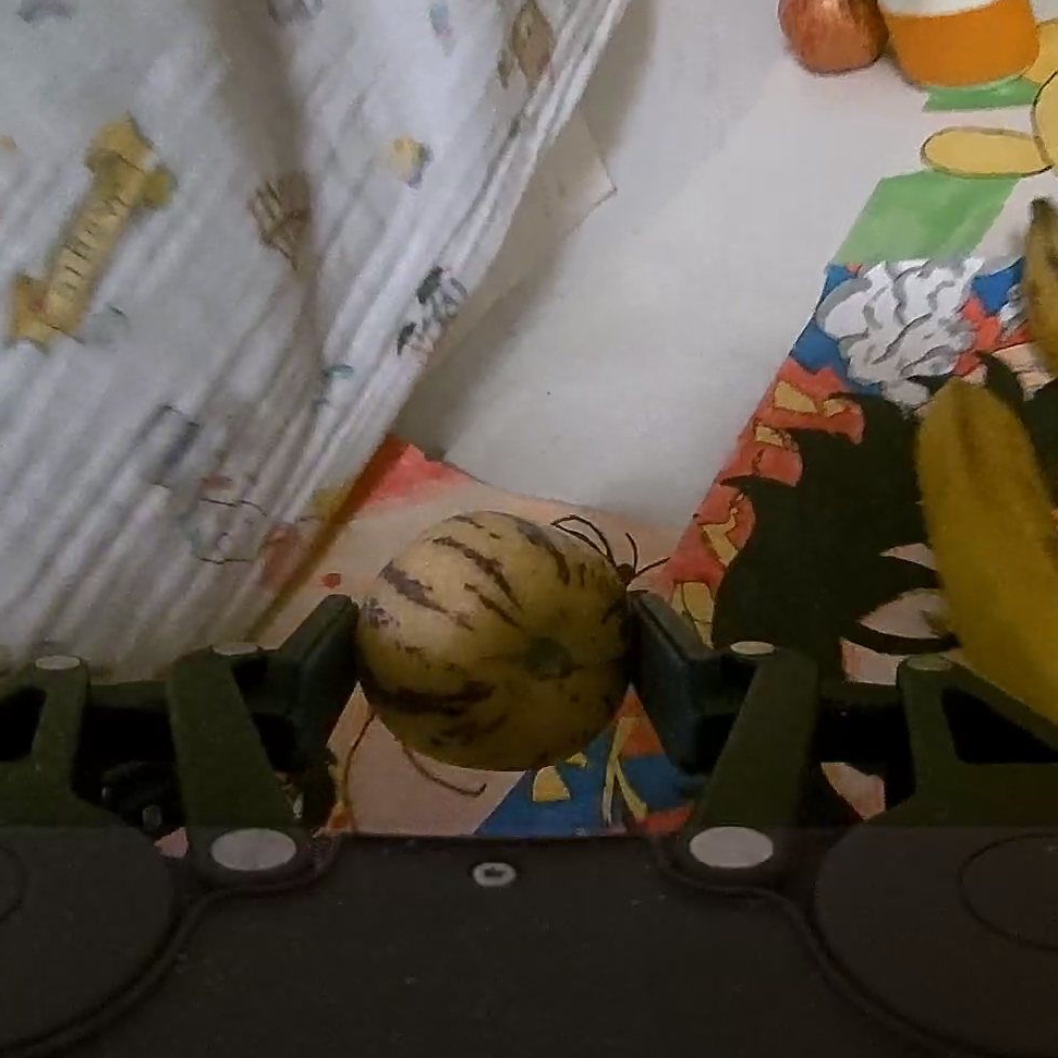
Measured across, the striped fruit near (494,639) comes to 0.042 metres.
